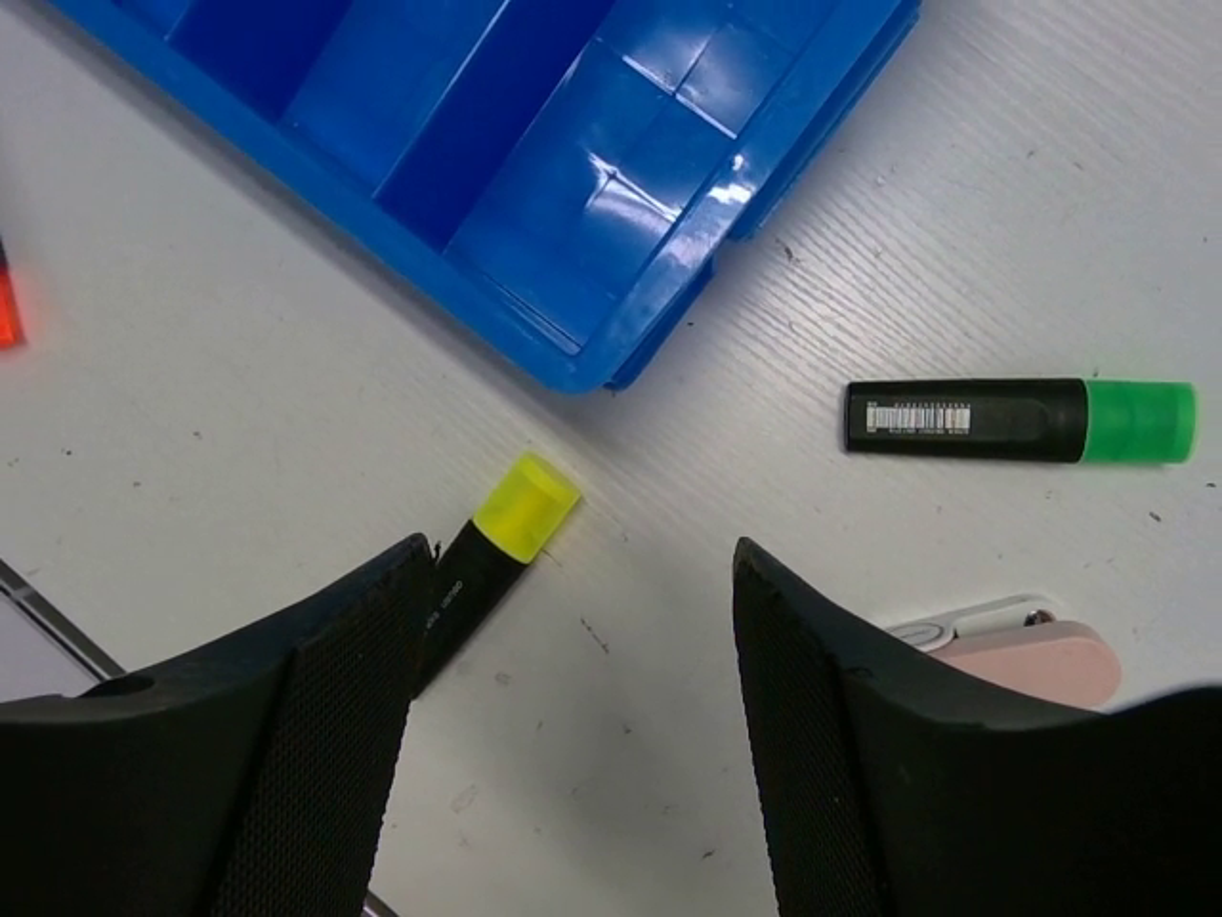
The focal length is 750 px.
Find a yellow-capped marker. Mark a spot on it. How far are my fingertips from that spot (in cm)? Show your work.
Where the fingertips would meet: pixel (579, 553), depth ~ 14.9 cm
Yellow-capped marker: pixel (516, 524), depth ~ 26.4 cm
Forward = object depth - fingertip depth = 26.4 - 14.9 = 11.5 cm
Right of the fingertips ~ -2.7 cm
Down from the fingertips ~ 0.3 cm
Total distance = sqrt(forward**2 + right**2 + down**2) = sqrt(11.5**2 + (-2.7)**2 + 0.3**2) = 11.8 cm
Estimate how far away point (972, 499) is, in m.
0.26
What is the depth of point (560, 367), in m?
0.19
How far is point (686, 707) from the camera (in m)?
0.28
